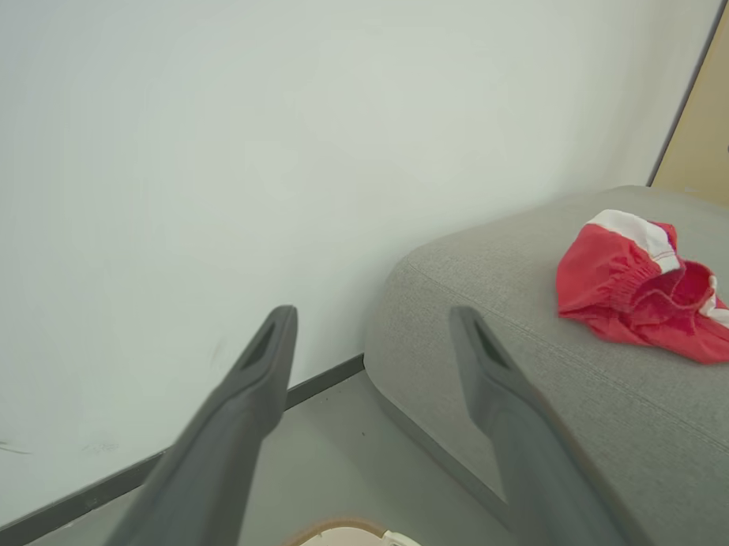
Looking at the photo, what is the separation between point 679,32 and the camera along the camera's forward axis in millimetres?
1108

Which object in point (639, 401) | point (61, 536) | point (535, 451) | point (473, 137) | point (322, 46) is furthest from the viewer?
point (473, 137)

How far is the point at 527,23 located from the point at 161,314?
0.734m

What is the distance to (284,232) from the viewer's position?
53.6cm

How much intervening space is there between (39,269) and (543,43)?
84.1cm

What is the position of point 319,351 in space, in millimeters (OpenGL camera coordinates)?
(-79, -141, -703)

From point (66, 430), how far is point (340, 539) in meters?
0.349

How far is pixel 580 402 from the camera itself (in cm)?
38.2

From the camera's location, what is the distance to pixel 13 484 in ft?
1.484

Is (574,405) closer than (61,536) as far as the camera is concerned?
Yes

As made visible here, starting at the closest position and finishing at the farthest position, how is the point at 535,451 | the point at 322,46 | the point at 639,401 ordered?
1. the point at 535,451
2. the point at 639,401
3. the point at 322,46

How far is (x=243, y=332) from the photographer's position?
22.52 inches

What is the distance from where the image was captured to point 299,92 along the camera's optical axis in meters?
0.456

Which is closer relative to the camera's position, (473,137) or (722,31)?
(473,137)

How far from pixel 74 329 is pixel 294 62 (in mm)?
378

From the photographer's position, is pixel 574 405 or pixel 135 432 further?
pixel 135 432

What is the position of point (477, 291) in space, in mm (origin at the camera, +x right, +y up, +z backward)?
(142, -24, -482)

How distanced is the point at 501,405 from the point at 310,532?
40.8 centimetres

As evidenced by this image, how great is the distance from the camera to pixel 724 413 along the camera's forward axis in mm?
320

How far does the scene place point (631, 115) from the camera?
114.2cm

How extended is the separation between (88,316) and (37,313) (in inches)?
1.77

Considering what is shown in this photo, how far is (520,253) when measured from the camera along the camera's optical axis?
53.4 cm

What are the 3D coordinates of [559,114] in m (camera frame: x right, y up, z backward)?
(0.447, 0.363, -0.856)
